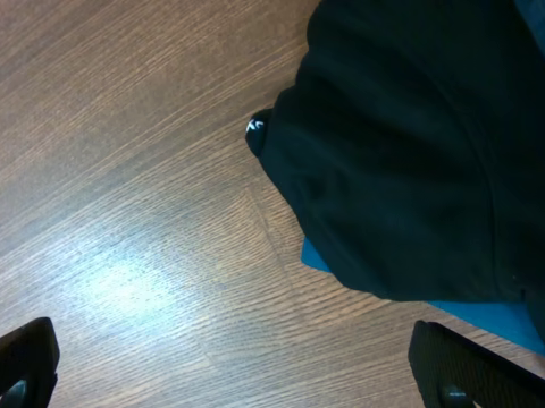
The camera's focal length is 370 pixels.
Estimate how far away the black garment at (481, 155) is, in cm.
18.2
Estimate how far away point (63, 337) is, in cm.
29.5
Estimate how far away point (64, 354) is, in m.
0.295
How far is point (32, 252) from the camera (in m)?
0.304
